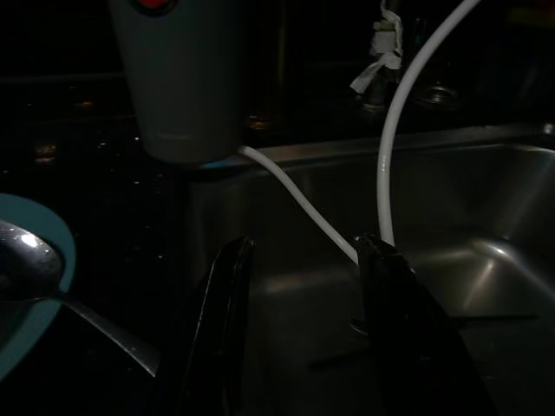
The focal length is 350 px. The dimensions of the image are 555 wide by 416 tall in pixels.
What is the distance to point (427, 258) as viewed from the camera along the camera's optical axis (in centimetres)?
54.8

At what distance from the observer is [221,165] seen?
1.270 feet

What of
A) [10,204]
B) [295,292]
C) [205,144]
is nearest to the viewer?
[10,204]

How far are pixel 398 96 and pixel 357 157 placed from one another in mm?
96

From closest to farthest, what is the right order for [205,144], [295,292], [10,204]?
[10,204]
[205,144]
[295,292]

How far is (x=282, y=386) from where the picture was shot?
403 mm

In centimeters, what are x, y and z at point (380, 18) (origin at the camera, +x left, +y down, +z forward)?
(-12.9, -24.4, 46.3)

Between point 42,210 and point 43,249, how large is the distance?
1.51 inches

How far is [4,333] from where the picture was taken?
0.625 feet

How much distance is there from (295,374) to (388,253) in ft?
1.226

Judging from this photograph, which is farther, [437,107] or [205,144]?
[437,107]

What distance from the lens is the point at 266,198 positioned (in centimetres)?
42.5

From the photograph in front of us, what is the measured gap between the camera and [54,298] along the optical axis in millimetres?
203

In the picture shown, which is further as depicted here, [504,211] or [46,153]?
[504,211]

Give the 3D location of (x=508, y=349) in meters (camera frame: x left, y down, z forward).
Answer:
(-0.303, 0.195, 0.469)

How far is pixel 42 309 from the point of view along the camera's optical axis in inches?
7.74

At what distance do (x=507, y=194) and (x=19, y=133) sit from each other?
645 millimetres

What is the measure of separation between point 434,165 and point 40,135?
19.11 inches

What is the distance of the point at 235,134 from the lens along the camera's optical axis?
371mm

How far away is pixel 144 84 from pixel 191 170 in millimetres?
100

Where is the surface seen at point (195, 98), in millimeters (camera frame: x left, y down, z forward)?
(77, -95, 315)

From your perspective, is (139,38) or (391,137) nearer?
(139,38)

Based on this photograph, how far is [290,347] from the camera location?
441 mm
